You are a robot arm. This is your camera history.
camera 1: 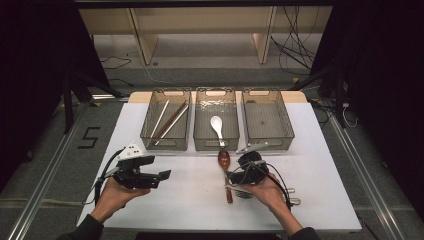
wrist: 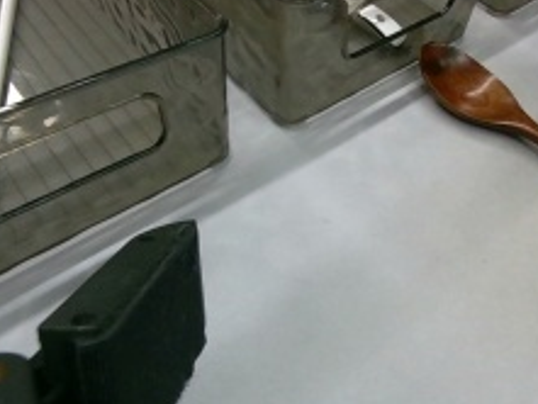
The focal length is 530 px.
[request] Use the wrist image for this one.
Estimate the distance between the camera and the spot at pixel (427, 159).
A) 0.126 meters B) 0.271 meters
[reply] B)
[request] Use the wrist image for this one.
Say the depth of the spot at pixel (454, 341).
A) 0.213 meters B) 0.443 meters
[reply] A)
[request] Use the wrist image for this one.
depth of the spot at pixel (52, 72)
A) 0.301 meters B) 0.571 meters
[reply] A)
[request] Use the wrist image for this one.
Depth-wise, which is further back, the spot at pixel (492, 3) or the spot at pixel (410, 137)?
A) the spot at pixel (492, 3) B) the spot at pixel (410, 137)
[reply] A)
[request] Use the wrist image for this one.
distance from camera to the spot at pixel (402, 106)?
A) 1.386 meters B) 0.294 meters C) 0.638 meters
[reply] B)
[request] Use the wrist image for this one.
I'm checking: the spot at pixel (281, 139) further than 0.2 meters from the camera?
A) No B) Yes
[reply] B)
